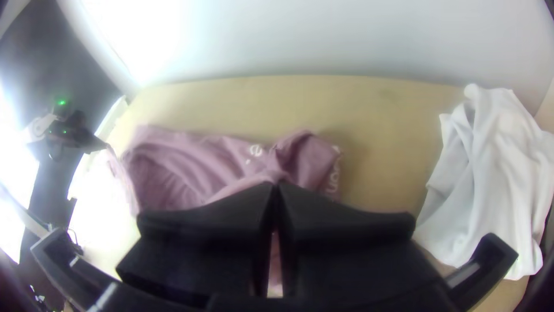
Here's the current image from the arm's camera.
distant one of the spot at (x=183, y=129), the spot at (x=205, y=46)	the spot at (x=205, y=46)
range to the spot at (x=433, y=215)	0.140m
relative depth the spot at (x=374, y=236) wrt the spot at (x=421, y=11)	-0.213m
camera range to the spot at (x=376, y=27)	0.326m
